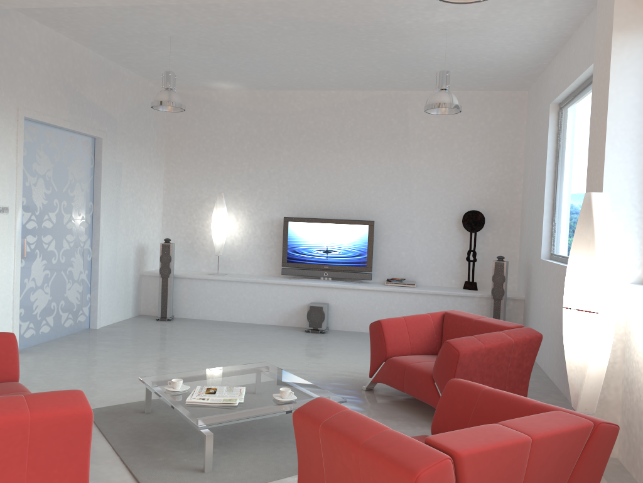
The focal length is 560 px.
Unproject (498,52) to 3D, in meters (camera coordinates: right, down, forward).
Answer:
(1.98, -2.11, 6.24)

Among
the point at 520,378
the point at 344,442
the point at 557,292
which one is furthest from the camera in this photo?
the point at 557,292

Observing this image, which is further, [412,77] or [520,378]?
[412,77]

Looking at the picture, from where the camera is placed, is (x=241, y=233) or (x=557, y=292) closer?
(x=557, y=292)

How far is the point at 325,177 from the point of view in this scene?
847 cm

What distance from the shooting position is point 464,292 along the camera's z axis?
24.9 ft

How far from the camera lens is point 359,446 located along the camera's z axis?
217 centimetres

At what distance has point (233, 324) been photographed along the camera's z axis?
7.94 meters

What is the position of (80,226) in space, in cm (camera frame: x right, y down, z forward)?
(-302, -19, 696)

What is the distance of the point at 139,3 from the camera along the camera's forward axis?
472 centimetres

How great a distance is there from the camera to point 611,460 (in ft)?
12.4

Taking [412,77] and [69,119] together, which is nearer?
[69,119]

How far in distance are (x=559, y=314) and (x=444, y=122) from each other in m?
3.61

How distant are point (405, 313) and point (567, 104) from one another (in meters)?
3.34

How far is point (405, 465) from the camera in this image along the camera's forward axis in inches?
76.1

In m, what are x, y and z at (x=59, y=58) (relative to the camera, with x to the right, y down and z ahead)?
(-2.95, -2.06, 6.28)

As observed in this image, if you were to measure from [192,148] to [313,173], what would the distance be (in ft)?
6.53

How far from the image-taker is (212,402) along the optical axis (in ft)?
12.0

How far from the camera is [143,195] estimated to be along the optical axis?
8.32m

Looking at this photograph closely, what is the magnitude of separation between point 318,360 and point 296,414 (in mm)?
3560

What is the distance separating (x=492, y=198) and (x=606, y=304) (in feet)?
15.8

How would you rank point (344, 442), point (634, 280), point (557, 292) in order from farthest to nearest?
point (557, 292), point (634, 280), point (344, 442)

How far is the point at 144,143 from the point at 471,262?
5.14 m
